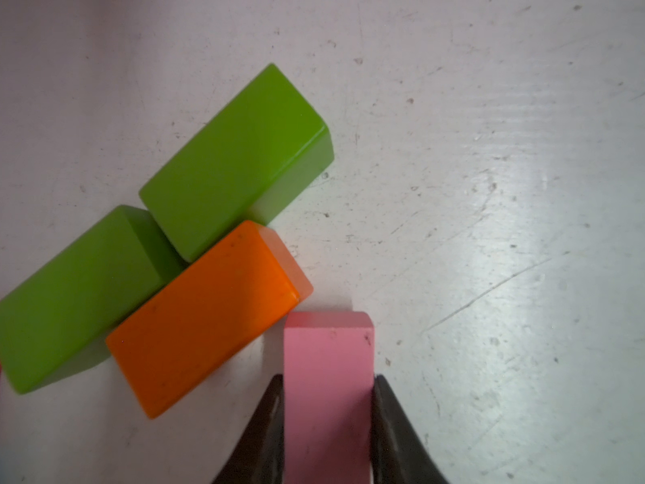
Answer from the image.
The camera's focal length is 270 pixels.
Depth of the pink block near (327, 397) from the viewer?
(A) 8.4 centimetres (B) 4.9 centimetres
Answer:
(A) 8.4 centimetres
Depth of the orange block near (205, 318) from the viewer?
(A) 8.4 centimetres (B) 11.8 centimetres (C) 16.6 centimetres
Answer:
(A) 8.4 centimetres
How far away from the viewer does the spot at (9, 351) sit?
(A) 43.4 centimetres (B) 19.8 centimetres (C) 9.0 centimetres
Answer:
(C) 9.0 centimetres
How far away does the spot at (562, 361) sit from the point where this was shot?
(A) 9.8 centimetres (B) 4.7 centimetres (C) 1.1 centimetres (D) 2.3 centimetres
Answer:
(A) 9.8 centimetres
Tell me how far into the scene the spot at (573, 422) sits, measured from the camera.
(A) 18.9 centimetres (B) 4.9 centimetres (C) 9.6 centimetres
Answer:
(C) 9.6 centimetres
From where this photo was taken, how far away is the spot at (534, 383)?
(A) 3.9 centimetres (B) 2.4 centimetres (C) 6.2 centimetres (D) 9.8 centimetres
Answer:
(D) 9.8 centimetres
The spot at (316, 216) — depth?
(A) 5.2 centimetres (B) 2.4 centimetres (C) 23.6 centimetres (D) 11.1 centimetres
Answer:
(D) 11.1 centimetres
